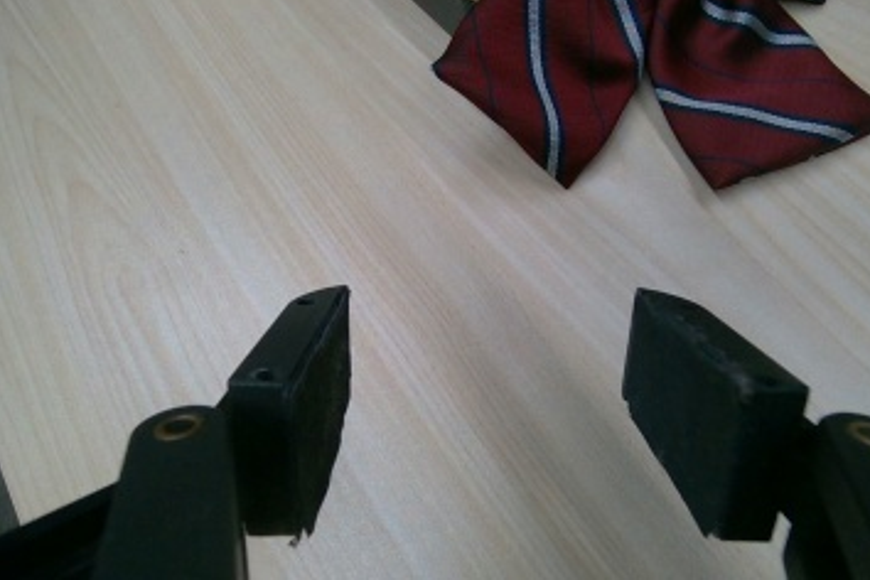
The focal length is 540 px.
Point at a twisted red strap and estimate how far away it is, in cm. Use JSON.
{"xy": [551, 52], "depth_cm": 17.4}
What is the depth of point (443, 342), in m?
0.178
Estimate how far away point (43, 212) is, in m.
0.221
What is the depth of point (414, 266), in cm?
18.8
